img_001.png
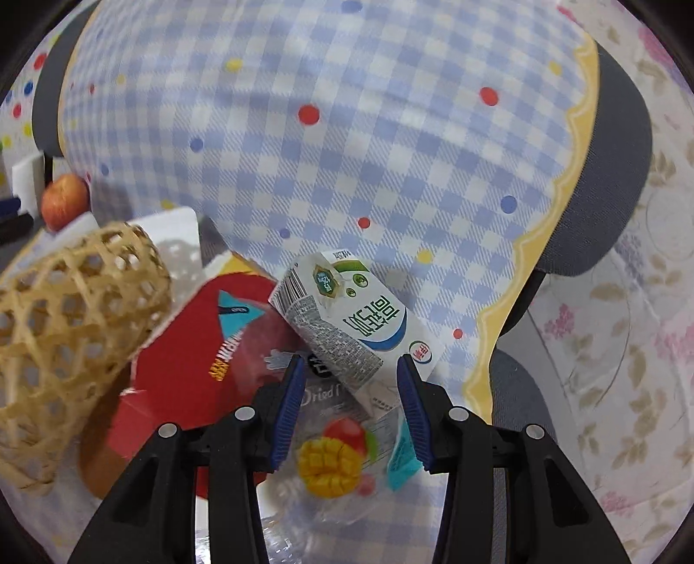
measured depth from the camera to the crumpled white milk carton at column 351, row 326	16 cm
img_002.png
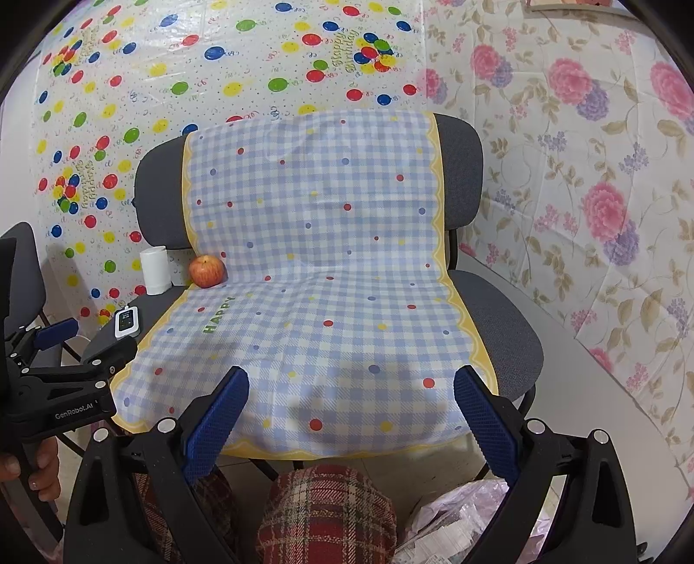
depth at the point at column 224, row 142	46 cm
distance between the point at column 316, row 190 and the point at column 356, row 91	40 cm
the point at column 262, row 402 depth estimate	30 cm
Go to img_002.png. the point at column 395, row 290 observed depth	51 cm
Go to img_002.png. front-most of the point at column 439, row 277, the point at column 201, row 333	the point at column 201, row 333
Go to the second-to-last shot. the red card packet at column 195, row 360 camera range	11 cm
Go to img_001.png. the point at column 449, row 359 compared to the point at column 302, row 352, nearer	the point at column 302, row 352
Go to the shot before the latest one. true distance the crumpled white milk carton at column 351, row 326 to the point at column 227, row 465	11 cm
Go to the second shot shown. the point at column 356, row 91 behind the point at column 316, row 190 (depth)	10 cm
